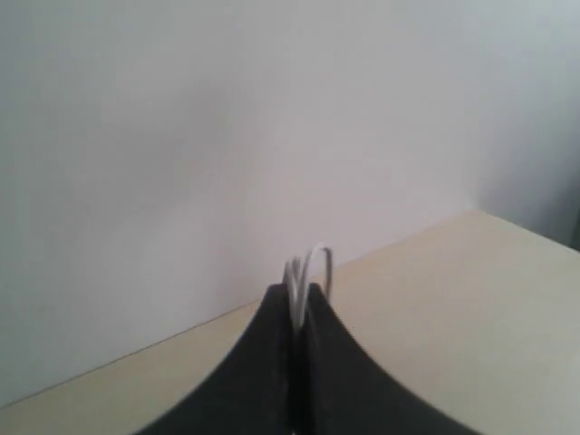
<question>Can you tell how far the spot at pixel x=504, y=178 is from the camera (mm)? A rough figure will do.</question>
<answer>1040 mm</answer>
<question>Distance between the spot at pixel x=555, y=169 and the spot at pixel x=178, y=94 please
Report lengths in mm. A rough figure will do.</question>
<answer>1051 mm</answer>
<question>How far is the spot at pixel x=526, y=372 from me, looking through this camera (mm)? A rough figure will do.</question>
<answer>614 mm</answer>
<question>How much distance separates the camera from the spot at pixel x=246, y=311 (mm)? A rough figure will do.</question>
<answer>733 mm</answer>
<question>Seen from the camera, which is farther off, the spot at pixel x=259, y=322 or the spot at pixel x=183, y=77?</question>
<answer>The spot at pixel x=183, y=77</answer>
